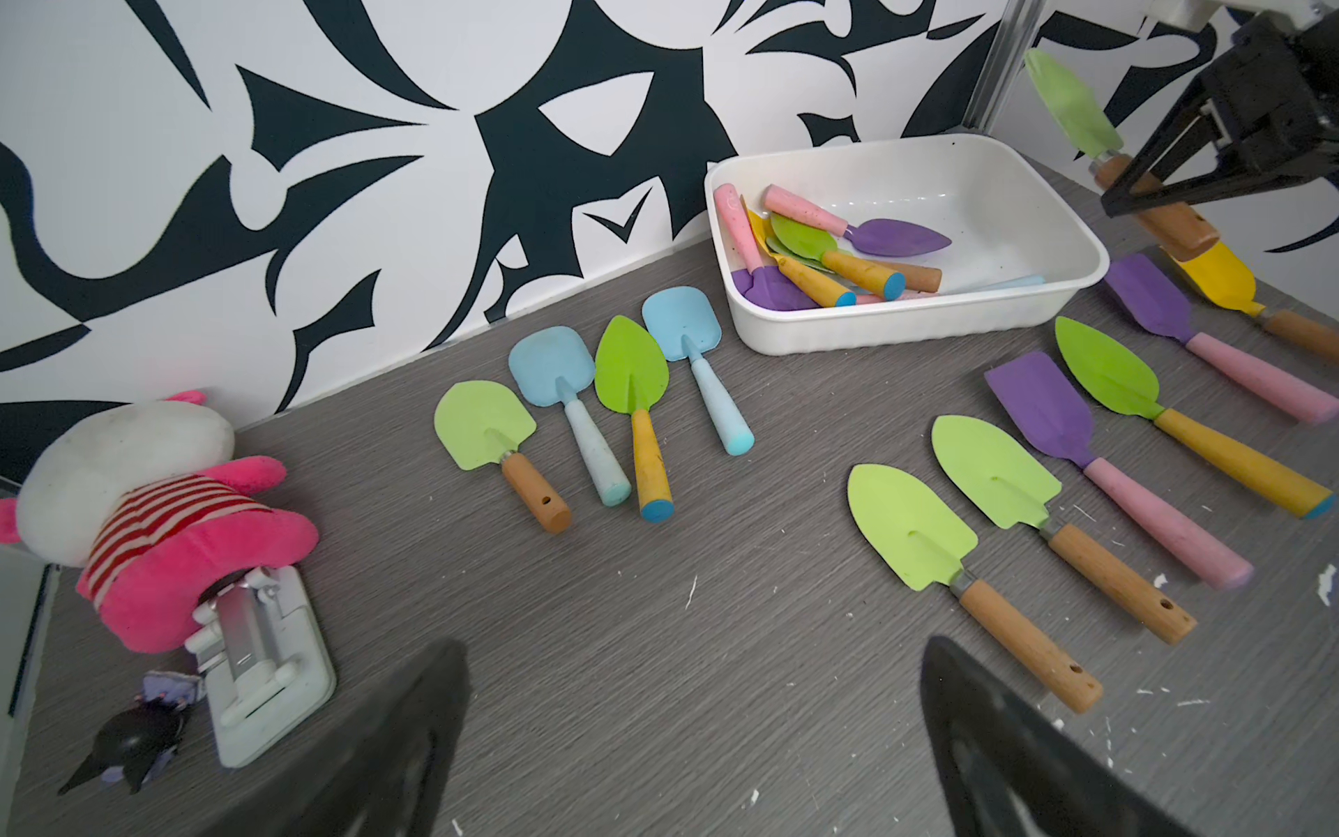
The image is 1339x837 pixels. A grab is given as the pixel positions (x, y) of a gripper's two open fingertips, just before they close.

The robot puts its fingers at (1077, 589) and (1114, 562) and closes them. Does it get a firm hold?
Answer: Yes

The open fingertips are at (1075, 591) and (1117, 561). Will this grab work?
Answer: Yes

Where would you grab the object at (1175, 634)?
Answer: [[1066, 597], [1127, 559]]

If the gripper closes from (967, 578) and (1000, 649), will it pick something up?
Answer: No

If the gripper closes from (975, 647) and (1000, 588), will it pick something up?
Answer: Yes

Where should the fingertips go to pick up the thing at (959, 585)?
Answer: [[1003, 691], [1044, 624]]

